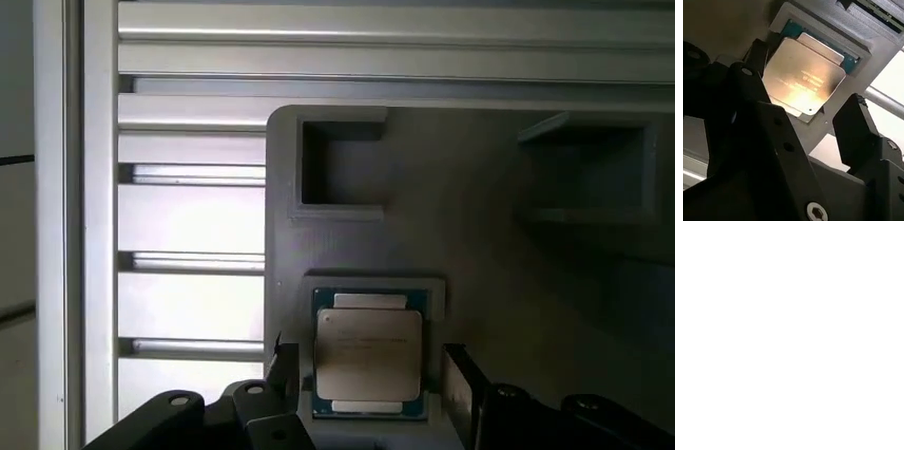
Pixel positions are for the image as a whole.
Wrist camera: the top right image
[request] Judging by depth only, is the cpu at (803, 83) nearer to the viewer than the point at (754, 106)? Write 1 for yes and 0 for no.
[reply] 0
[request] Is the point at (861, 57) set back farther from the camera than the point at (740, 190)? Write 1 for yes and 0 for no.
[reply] 1
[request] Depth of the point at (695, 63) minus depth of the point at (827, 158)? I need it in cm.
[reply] Estimated -12.0 cm.
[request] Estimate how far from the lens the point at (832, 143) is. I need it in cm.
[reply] The camera is 21.6 cm from the point at (832, 143).
